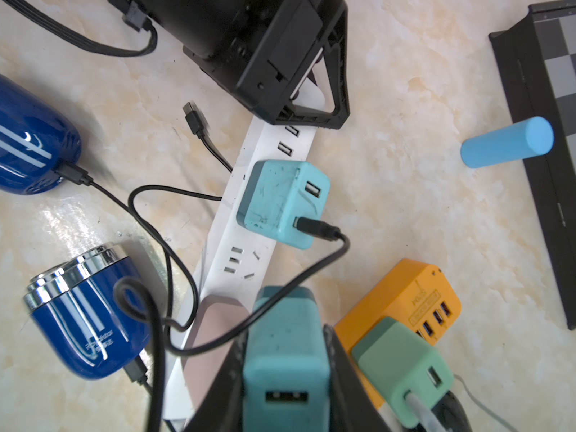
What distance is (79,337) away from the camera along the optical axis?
0.138m

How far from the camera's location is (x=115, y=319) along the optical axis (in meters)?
0.145

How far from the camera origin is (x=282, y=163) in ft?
0.468

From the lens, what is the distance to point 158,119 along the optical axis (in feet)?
0.597

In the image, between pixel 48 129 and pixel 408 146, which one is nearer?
pixel 48 129

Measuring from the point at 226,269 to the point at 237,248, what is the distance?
0.048ft

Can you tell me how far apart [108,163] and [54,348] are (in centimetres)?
11.3

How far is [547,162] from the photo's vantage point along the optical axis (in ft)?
0.849

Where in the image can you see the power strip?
(244, 232)

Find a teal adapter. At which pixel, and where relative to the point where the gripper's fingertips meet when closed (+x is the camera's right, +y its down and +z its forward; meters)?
[286,377], offset (0.001, -0.005, -0.027)

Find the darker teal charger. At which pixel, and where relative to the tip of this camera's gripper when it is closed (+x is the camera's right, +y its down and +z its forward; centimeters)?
(286, 354), offset (0.1, -1.0, -2.6)

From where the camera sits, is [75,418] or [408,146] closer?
[75,418]

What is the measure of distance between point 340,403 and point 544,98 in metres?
0.342

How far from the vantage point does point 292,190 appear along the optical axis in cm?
13.1

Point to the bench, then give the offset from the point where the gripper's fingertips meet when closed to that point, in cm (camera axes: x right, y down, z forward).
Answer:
[394, 186], offset (10.4, -7.4, 13.7)

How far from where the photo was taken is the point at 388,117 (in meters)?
0.234

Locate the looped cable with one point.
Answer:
[343, 238]

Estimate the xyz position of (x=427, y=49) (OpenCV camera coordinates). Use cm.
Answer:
(14.6, -16.2, 25.0)

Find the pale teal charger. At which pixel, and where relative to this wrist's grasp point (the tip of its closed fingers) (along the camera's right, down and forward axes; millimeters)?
(278, 202), offset (-4, -55, 37)

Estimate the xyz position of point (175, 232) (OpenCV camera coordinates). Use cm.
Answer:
(-8.6, 1.1, 18.3)

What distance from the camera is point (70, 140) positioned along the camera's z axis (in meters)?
0.155

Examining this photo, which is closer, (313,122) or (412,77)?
(313,122)

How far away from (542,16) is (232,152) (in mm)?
329
